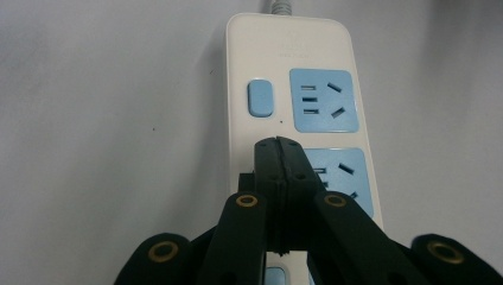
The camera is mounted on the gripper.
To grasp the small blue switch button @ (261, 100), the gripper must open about 1.2 cm.
